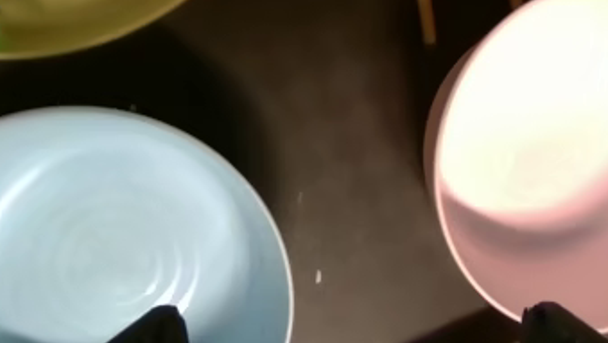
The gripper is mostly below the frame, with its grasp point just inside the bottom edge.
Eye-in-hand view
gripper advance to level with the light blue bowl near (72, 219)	0.101 metres.
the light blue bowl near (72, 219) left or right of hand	Left.
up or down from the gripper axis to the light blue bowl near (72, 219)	Down.
